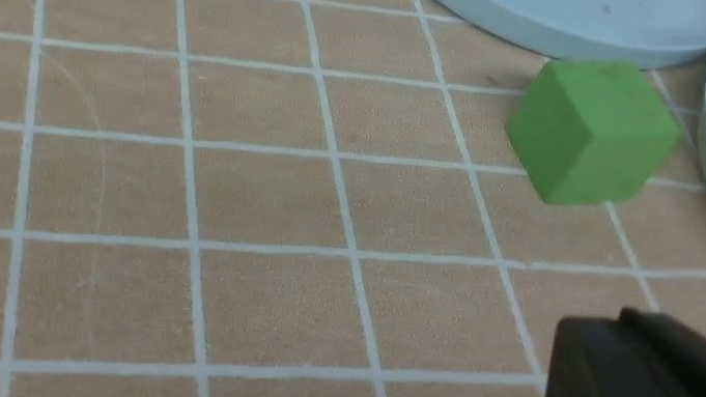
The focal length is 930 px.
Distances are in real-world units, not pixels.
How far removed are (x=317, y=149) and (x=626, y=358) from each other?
0.635 ft

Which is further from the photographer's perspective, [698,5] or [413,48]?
[698,5]

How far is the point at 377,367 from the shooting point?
24.8cm

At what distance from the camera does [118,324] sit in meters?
0.231

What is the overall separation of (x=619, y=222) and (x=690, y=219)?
0.029 metres

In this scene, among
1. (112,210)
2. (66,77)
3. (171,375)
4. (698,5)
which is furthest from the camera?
(698,5)

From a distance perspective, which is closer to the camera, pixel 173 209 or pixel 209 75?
pixel 173 209

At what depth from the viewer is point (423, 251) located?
28.0cm

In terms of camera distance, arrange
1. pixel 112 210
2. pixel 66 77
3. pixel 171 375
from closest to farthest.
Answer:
1. pixel 171 375
2. pixel 112 210
3. pixel 66 77

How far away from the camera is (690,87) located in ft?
1.246

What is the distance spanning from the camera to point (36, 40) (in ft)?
0.939

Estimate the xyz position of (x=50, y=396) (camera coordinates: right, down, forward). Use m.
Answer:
(-0.070, 0.046, 0.213)

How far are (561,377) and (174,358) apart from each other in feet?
0.444

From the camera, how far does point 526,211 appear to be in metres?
0.305

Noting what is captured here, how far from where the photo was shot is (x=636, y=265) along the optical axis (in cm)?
30.4

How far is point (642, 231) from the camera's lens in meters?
0.316

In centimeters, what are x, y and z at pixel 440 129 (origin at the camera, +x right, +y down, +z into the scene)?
(2.9, -2.4, 31.9)

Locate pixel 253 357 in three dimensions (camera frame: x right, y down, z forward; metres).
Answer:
(-0.025, 0.040, 0.237)

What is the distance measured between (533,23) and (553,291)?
0.377 feet

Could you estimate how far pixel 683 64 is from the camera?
38.9cm

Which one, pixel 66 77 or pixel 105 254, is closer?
pixel 105 254

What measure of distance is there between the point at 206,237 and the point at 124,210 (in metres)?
0.024

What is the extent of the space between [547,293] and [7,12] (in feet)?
0.620
